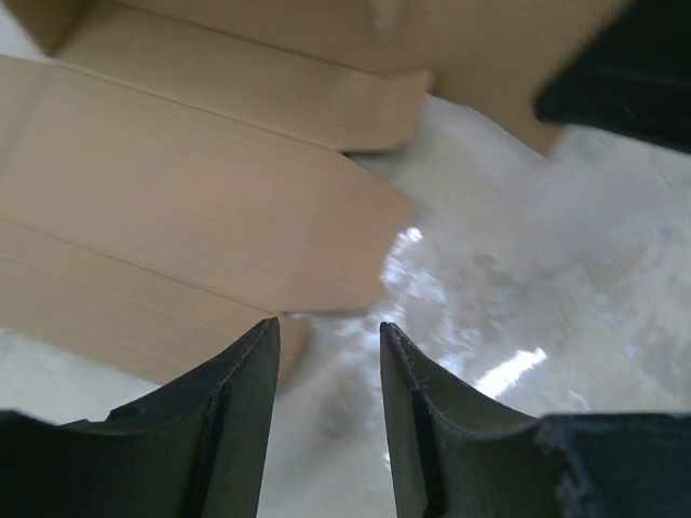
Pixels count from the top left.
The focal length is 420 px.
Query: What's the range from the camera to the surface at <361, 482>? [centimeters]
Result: 20.2 centimeters.
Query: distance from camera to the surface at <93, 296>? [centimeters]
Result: 21.5 centimeters.
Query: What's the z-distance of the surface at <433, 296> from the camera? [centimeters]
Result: 22.2 centimeters.
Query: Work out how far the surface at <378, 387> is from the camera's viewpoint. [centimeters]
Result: 21.2 centimeters.
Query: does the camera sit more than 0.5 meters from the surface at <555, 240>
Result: No.
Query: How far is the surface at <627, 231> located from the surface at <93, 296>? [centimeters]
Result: 29.1 centimeters.
